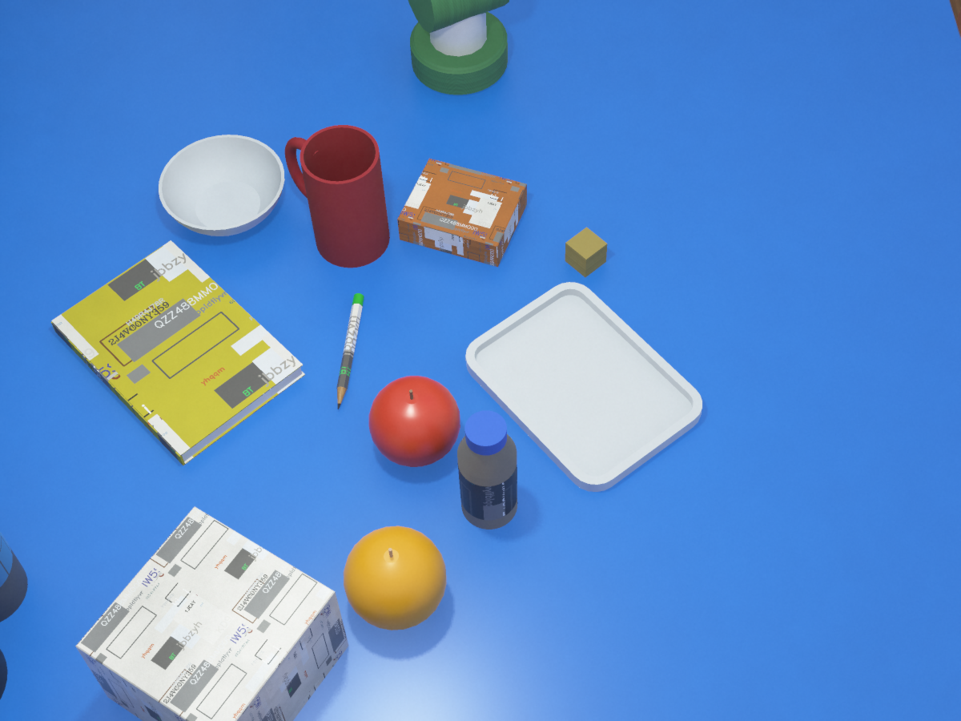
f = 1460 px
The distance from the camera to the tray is 1.2m.
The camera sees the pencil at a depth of 1.2m.
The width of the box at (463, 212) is 0.1m.
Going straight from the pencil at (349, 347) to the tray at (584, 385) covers 0.2m.
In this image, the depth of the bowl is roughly 1.3m.
